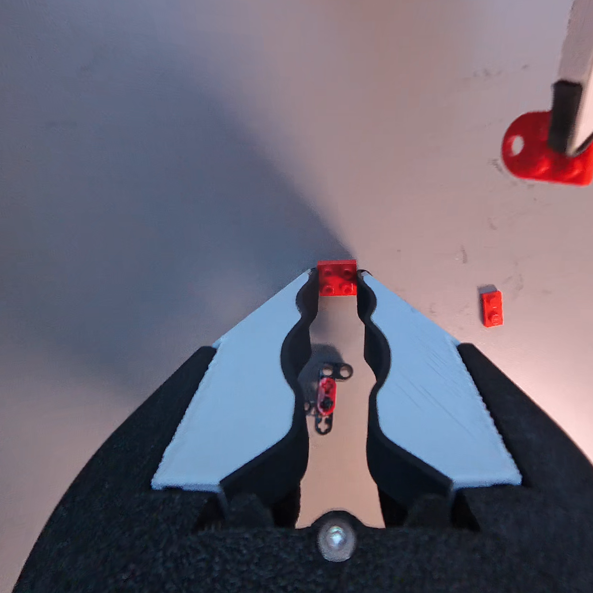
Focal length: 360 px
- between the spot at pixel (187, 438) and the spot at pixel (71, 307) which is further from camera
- The spot at pixel (71, 307).
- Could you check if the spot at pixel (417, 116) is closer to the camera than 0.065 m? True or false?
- False.
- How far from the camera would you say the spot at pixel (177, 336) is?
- 0.166 m.
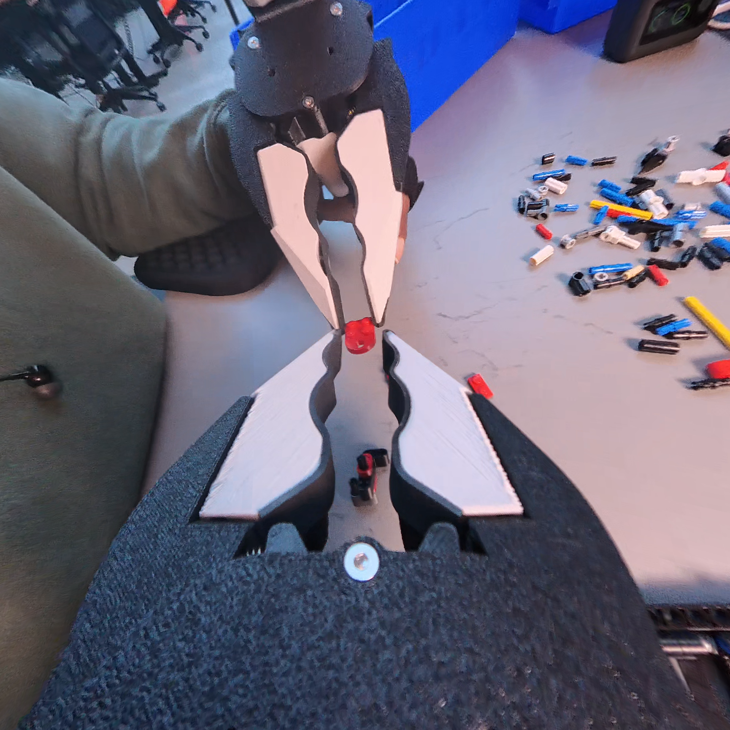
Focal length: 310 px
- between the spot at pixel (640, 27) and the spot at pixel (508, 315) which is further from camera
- The spot at pixel (640, 27).
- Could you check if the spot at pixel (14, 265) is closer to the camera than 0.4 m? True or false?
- True.
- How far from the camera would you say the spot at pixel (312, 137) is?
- 0.169 m.
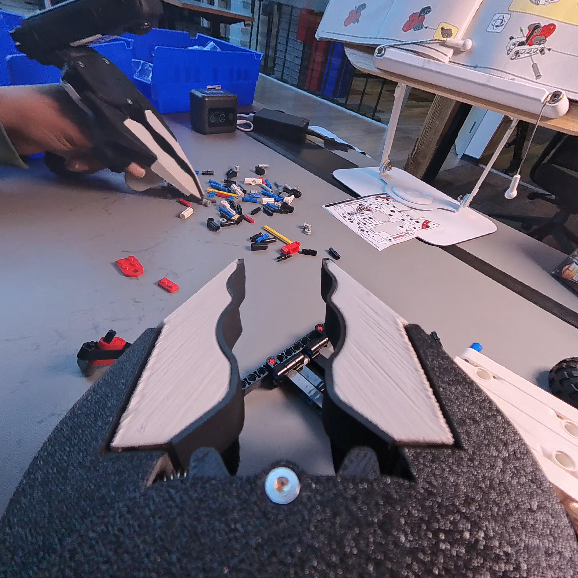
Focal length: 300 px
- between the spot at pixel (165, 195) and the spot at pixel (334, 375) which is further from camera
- The spot at pixel (165, 195).
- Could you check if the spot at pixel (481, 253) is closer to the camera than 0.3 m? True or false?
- False.
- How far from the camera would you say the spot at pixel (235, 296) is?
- 0.115 m.
